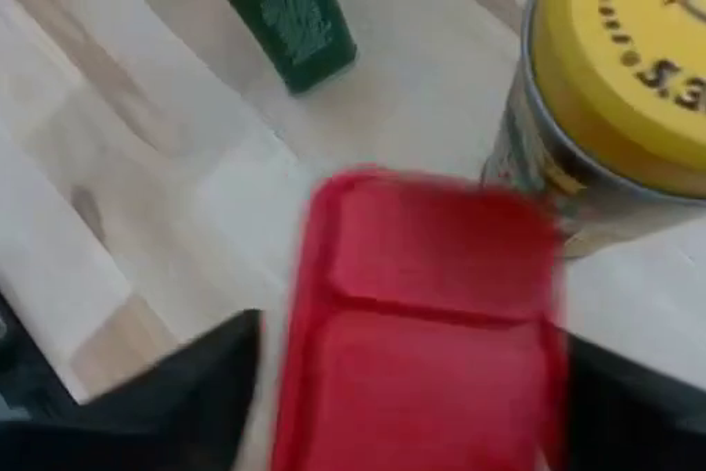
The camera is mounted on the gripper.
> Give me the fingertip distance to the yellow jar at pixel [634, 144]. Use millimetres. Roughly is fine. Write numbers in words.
Sixty-seven millimetres
